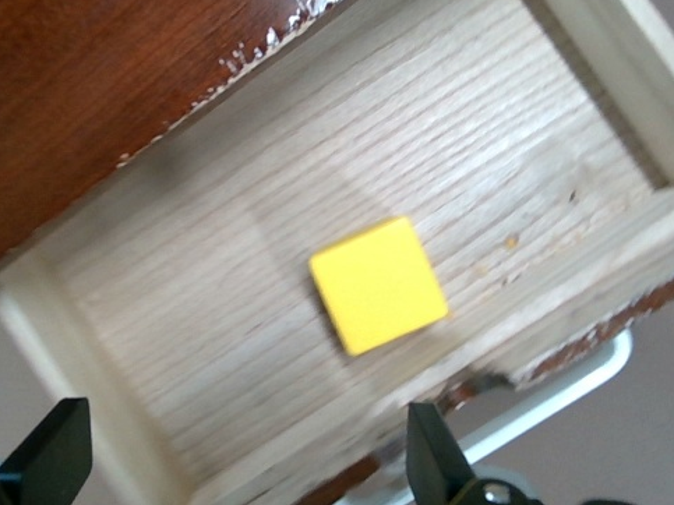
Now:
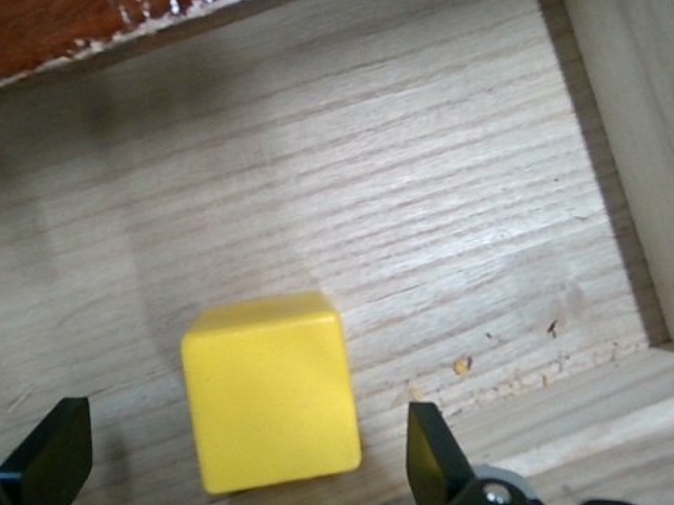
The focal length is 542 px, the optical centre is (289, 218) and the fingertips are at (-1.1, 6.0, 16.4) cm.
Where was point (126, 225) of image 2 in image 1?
[246, 206]
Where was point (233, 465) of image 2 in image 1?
[363, 334]
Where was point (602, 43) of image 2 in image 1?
out of view
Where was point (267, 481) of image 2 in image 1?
[388, 338]
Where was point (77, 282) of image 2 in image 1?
[223, 254]
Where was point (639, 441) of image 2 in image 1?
[646, 252]
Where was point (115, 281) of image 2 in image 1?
[248, 246]
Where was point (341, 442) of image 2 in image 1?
[430, 301]
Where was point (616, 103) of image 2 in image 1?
[572, 19]
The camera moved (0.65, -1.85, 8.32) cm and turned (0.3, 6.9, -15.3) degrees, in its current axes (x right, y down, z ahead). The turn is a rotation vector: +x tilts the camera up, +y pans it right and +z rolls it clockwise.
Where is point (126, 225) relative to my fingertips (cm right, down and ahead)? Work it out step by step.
In image 1: (246, 206)
Lens distortion: small
With the camera's turn undone = (246, 206) rotated by (-0.3, -6.9, 15.3) degrees = (185, 189)
Shift in x = 185 − 126 = 59 px
Pixels from centre = 185 − 289 = -104 px
Depth = (focal length × move right − pixels from centre × move ahead) ÷ shift = (542 × 0.65 − (-104) × 8.32) ÷ 59 = (352.3 − (-865.28)) ÷ 59 = 1217.58 ÷ 59 = 20.6 cm
Right of the camera = (x − centre x) × depth ÷ focal length = (126 − 289) × 20.6 ÷ 542 = -6.2 cm
Down from the camera = (y − centre y) × depth ÷ focal length = (225 − 218) × 20.6 ÷ 542 = 0.3 cm
From the fingertips = (right, down, depth) − fingertips = (-6.2, 0.3, 20.6) − (-1.1, 6.0, 16.4) = (-5.1, -5.7, 4.2) cm
Between the fingers? no
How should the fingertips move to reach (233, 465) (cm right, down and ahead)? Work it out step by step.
In image 1: (363, 334)
Lens distortion: small
With the camera's turn undone = (363, 334) rotated by (-0.3, -6.9, 15.3) degrees = (265, 343)
Shift in y = 343 − 465 = -122 px
Pixels from centre = 343 − 218 = 125 px
Depth = (focal length × move down − pixels from centre × move ahead) ÷ shift = (542 × (-1.85) − 125 × 8.32) ÷ (-122) = (-1002.7 − 1040) ÷ (-122) = -2042.7 ÷ (-122) = 16.7 cm
Right of the camera = (x − centre x) × depth ÷ focal length = (233 − 289) × 16.7 ÷ 542 = -1.7 cm
Down from the camera = (y − centre y) × depth ÷ focal length = (465 − 218) × 16.7 ÷ 542 = 7.6 cm
From the fingertips = (right, down, depth) − fingertips = (-1.7, 7.6, 16.7) − (-1.1, 6.0, 16.4) = (-0.6, 1.6, 0.3) cm
Between the fingers? maybe
